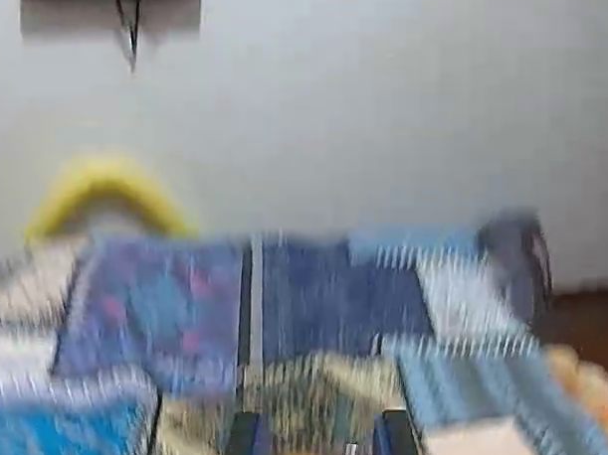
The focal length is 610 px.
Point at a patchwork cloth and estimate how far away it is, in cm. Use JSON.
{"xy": [152, 304], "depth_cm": 65.7}
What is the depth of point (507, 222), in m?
1.627
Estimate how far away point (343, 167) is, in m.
1.559
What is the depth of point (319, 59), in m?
1.419
